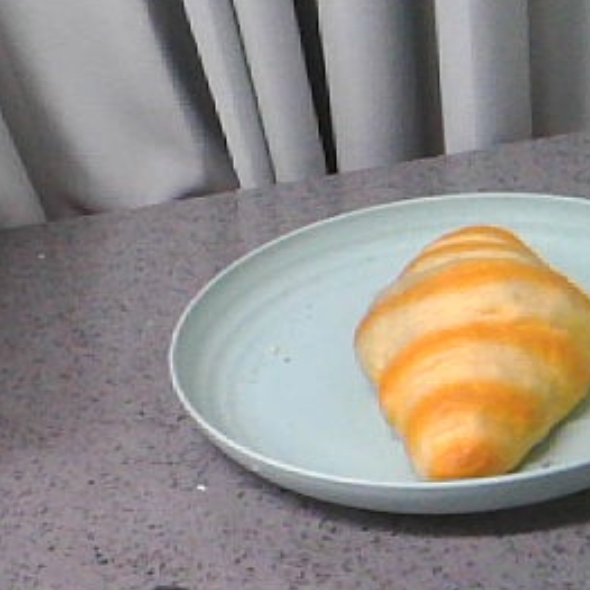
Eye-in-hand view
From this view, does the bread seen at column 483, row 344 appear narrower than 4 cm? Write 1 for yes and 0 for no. 0
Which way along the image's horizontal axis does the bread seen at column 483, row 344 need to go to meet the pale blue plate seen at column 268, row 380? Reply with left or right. Left.
